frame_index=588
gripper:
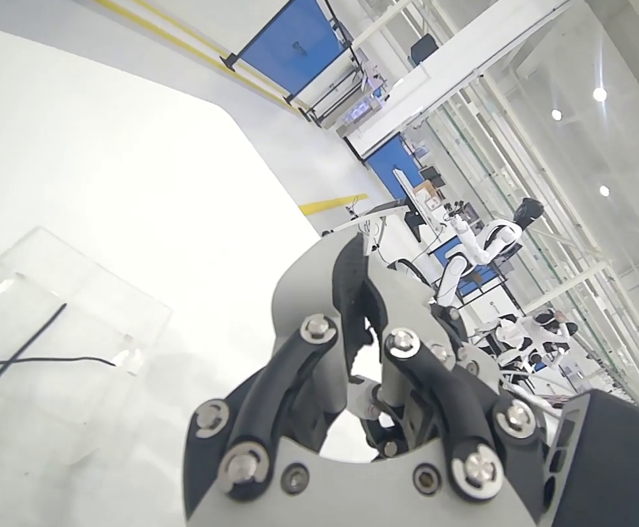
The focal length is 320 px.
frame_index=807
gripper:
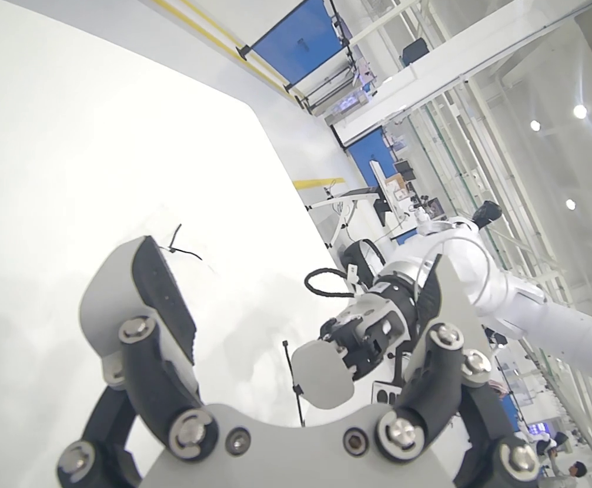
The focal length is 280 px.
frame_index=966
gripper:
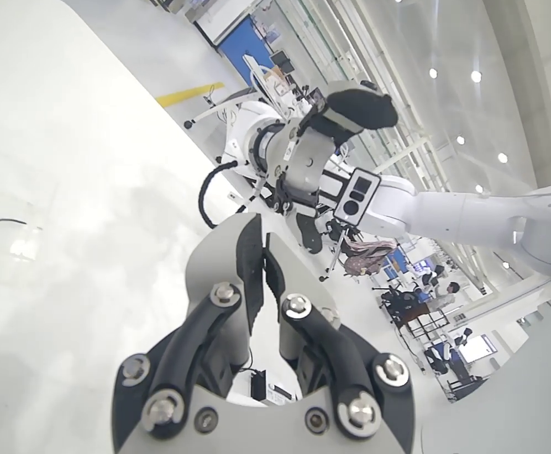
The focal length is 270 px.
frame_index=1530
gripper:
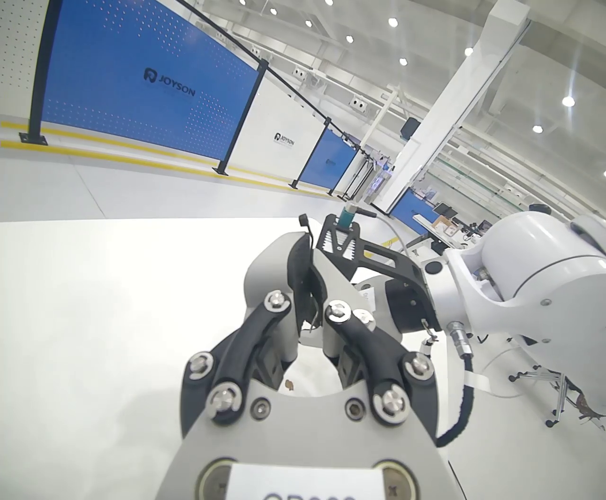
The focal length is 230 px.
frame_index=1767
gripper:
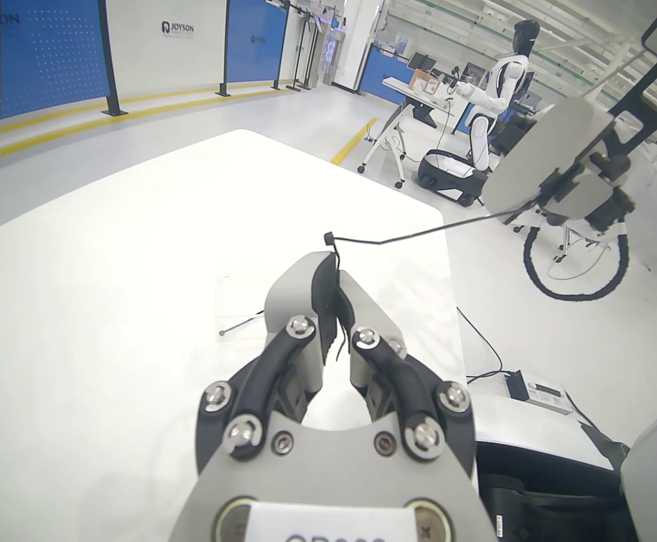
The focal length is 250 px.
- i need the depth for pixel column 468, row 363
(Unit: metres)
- 1.13 meters
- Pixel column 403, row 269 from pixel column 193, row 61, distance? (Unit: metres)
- 3.08 meters
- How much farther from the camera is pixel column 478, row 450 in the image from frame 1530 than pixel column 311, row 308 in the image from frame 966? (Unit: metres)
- 1.14 meters
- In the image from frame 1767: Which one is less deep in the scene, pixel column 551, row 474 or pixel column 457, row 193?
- pixel column 551, row 474
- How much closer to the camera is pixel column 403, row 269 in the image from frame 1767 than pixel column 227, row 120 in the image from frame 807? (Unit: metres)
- 0.18 meters
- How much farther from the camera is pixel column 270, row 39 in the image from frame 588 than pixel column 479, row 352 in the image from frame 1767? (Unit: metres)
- 1.79 meters
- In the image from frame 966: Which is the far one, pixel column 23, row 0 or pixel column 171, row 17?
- pixel column 171, row 17
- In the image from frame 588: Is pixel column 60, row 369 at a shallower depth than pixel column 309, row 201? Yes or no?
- yes
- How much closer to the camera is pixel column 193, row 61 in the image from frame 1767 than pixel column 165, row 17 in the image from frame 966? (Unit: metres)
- 1.34 meters
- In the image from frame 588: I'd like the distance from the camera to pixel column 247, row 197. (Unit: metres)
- 0.52 meters
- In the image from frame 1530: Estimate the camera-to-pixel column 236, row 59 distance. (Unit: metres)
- 1.81 meters
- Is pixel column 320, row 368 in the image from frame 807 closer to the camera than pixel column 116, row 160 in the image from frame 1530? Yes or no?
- yes
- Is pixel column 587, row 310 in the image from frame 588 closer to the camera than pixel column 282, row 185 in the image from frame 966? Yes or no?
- no
